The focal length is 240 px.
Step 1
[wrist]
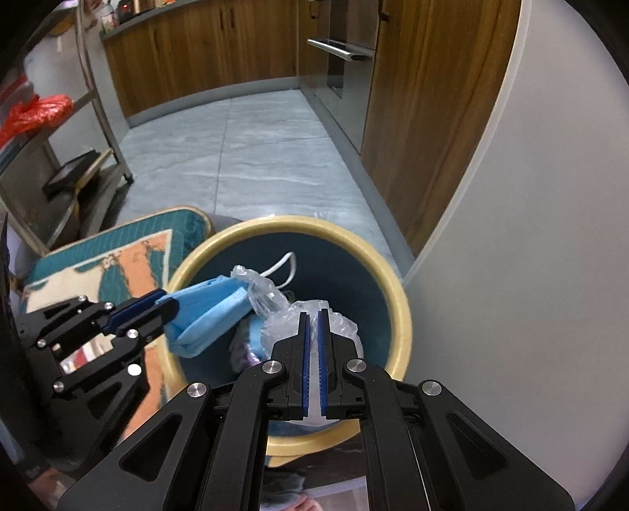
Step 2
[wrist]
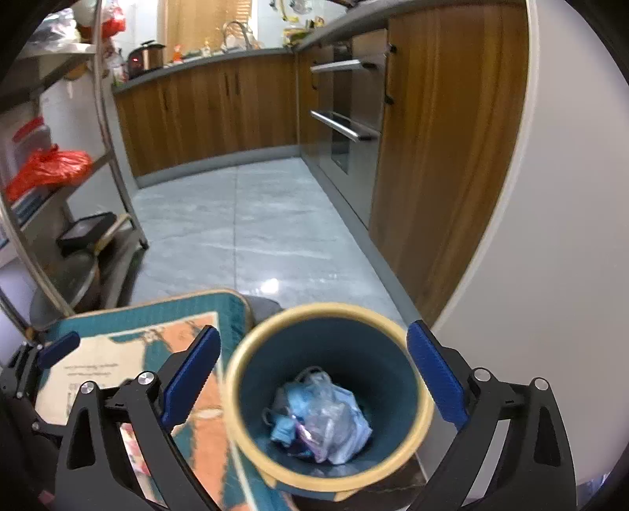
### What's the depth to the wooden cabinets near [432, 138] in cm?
36.2 cm

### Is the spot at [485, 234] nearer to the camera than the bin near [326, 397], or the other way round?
the spot at [485, 234]

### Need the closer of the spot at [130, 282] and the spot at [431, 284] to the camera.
the spot at [431, 284]

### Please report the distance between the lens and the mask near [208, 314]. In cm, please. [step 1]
16.9 cm

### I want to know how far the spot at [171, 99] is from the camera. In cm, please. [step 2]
104.0 cm

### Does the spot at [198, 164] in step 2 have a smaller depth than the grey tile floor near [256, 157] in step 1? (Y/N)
N

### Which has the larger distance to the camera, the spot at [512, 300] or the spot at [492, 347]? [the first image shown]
the spot at [492, 347]

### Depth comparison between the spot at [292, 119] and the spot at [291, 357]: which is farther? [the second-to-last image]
the spot at [292, 119]

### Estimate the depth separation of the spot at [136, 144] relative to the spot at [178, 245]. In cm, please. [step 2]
27.0 cm

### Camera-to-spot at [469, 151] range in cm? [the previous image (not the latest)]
25.0 cm

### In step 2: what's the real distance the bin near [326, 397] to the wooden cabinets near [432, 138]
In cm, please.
48.5 cm

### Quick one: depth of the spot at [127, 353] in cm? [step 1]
9.7 cm

